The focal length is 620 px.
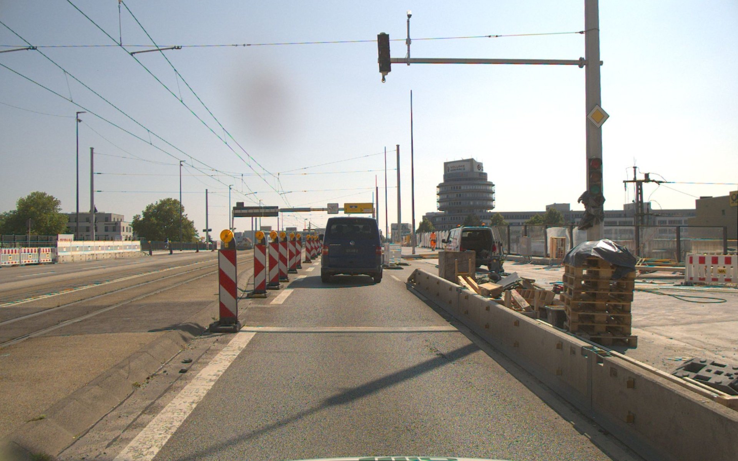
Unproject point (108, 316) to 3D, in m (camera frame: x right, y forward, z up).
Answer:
(-4.51, 10.51, -1.45)

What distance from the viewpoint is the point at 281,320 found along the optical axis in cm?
1061

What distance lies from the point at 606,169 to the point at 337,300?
662cm

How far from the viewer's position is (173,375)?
654cm

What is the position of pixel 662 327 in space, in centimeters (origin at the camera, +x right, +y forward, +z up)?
(492, 1060, -163)

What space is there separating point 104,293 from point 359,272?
6780 millimetres

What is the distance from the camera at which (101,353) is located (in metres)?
7.06

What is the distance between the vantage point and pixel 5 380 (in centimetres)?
586

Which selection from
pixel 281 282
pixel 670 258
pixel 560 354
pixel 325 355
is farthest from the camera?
pixel 670 258

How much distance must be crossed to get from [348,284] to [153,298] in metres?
6.33

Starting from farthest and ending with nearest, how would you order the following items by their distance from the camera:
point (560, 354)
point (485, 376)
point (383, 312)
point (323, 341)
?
point (383, 312), point (323, 341), point (485, 376), point (560, 354)

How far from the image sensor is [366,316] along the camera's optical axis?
11.4 m

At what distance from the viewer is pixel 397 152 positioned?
59223mm

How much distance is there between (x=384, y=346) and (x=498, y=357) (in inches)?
61.4

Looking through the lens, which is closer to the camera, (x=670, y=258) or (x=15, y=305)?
(x=15, y=305)

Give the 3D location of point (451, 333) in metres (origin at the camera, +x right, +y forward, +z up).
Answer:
(1.16, 9.40, -1.54)

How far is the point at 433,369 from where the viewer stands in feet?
23.1

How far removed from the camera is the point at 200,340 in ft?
29.2

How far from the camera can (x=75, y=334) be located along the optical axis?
852cm

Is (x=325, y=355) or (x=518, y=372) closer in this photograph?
(x=518, y=372)

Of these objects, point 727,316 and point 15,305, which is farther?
point 15,305

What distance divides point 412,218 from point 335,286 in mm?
30516

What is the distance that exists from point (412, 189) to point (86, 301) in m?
36.0
